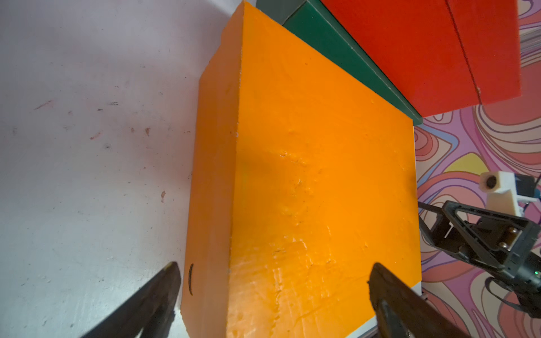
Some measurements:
Query: How far is the orange box located at (x=303, y=201) from where the fingertips are? Use cm. Roughly is fine. Number only.
Result: 7
